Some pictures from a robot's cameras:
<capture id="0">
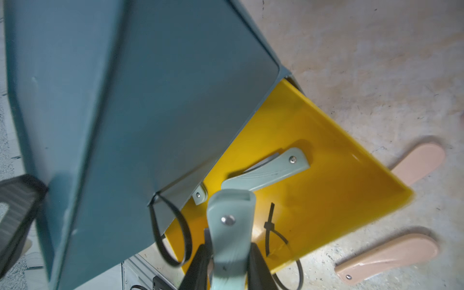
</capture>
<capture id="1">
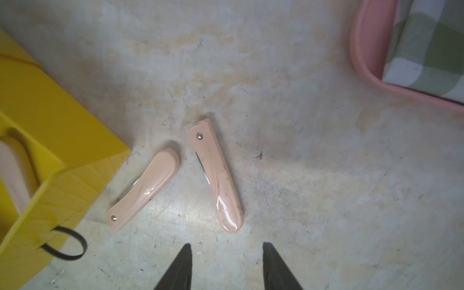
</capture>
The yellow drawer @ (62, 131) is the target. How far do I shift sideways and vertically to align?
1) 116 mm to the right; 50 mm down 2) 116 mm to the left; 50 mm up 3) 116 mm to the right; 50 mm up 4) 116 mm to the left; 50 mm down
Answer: 2) 116 mm to the left; 50 mm up
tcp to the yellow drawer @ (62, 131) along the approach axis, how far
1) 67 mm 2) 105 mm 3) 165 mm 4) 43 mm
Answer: 4) 43 mm
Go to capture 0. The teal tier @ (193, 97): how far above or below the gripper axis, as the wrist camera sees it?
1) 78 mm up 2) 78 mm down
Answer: 1) 78 mm up
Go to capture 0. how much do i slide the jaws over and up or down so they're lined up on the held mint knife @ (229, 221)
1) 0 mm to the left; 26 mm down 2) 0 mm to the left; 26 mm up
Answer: 2) 0 mm to the left; 26 mm up
